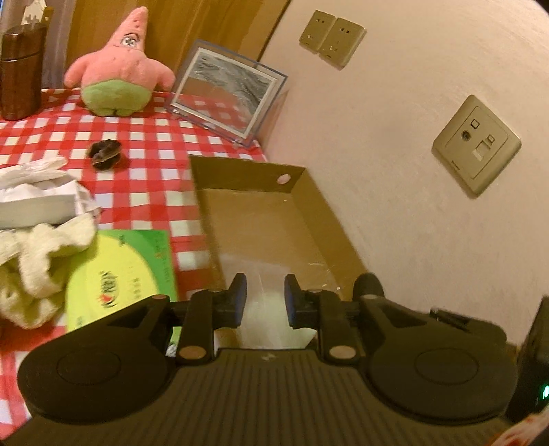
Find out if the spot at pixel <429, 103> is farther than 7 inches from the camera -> Yep
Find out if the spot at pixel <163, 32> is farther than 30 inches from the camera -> Nope
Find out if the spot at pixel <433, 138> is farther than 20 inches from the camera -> Nope
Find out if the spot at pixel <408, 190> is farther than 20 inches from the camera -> Nope
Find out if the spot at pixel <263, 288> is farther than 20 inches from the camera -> Nope
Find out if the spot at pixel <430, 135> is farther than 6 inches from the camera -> Yep
